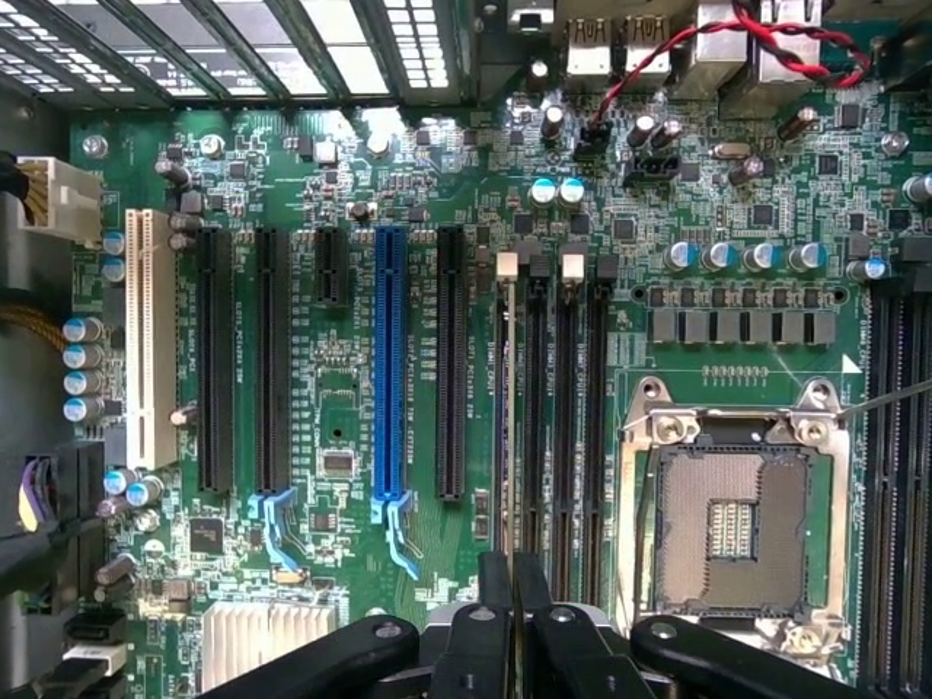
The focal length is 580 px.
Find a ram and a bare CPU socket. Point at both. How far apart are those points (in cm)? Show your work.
Ram: pixel (506, 423), depth ≈ 19.5 cm
Bare CPU socket: pixel (728, 510), depth ≈ 19.3 cm
Difference across the image ≈ 8.1 cm
Depth difference = 19.5 − 19.3 = 0.2 cm
Straight-line distance = √(difference across the image² + depth difference²) = √(8.1² + 0.2²) = 8.1 cm
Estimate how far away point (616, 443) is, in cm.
19.5
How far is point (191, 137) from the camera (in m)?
0.198
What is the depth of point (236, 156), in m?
0.198
